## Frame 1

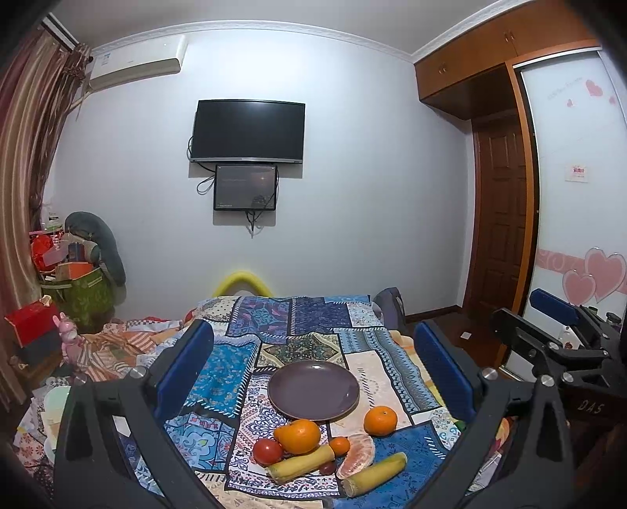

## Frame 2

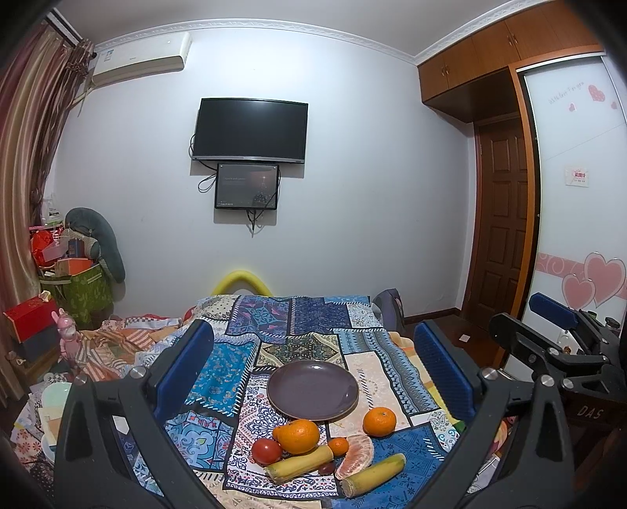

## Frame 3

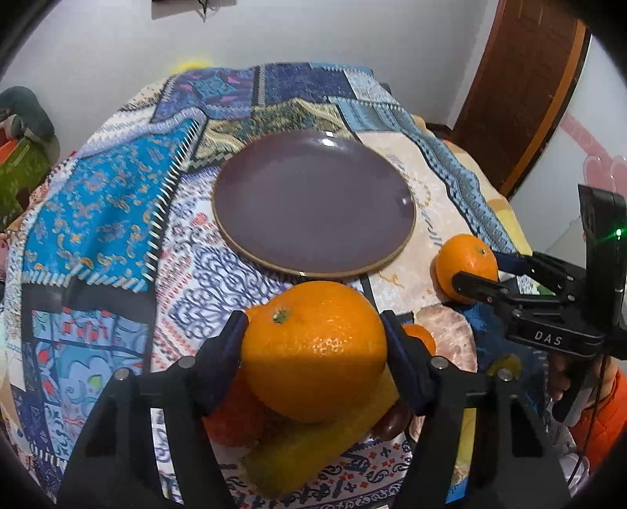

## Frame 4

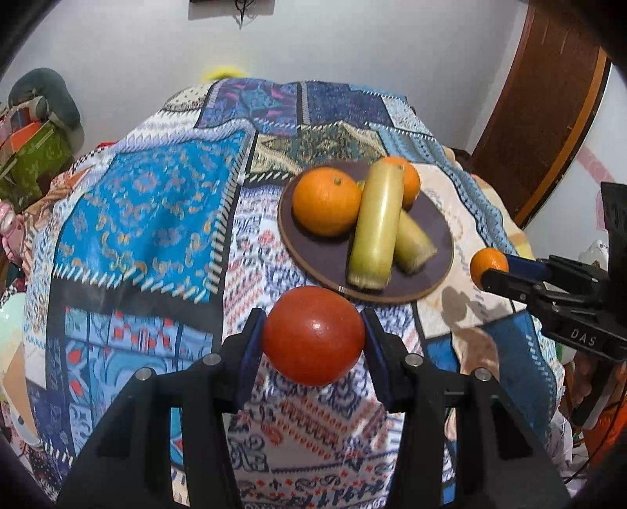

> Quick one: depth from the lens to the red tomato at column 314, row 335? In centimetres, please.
9
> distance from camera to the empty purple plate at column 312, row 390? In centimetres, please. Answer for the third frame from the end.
46
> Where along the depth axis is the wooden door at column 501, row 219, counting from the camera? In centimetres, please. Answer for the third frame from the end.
164
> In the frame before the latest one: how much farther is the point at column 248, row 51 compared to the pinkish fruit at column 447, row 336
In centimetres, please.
72
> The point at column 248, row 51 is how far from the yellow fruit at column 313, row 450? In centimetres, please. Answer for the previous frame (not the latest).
140
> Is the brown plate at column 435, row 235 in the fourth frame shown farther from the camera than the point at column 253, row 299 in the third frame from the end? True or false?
False
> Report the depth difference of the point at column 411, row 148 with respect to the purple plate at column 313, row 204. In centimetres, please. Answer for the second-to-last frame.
10
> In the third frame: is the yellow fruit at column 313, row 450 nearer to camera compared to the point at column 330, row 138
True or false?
True
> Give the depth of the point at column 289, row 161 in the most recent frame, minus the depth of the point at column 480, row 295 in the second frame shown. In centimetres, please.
-156
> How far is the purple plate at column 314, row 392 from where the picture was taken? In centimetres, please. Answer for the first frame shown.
46
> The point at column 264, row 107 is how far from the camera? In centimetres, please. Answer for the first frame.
134
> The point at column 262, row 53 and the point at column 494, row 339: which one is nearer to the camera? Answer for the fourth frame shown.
point at column 494, row 339
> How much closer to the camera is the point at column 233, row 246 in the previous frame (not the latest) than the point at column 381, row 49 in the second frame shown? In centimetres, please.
132
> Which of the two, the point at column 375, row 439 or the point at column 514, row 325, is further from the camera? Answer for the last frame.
point at column 514, row 325
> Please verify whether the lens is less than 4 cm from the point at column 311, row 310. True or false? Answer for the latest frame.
False
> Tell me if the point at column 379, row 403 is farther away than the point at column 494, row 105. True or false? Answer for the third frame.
False
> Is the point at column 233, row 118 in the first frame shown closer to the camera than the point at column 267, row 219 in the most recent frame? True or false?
False
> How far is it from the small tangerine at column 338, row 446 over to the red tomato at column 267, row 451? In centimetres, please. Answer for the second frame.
11
